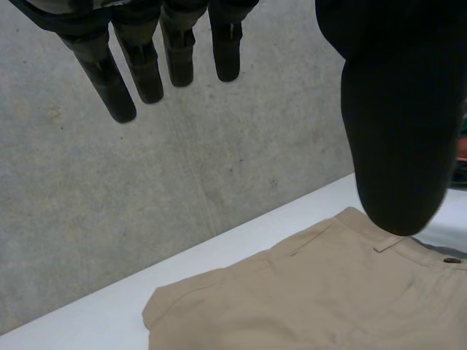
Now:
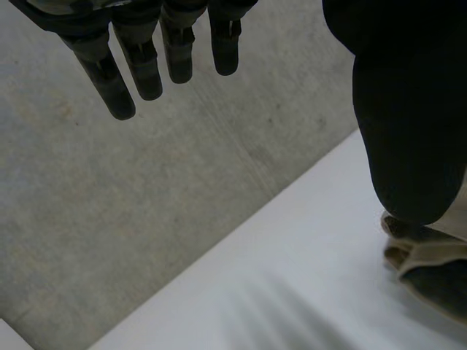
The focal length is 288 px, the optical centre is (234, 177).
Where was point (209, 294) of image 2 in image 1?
[133, 309]
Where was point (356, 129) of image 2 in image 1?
[301, 196]
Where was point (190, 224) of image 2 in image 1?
[135, 241]
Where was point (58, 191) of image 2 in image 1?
[24, 182]
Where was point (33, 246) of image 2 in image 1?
out of view
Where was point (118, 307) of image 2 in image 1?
[45, 301]
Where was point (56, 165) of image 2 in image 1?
[30, 158]
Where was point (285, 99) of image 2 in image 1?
[248, 156]
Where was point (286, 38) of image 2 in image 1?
[263, 107]
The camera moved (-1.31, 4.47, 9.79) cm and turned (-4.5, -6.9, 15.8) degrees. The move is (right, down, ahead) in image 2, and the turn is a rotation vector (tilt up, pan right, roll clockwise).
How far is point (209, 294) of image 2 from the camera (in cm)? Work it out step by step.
Same point in image 1: (133, 309)
Lens distortion: small
With the camera's turn undone = (133, 309) rotated by (4.5, 6.9, -15.8) degrees = (207, 296)
Shift in x = 207 − 209 = -2 px, too small to triangulate
Depth by eye ≈ 48.1 cm
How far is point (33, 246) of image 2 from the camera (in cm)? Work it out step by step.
Same point in image 1: out of view, so can't triangulate
Depth by eye ≈ 54.8 cm
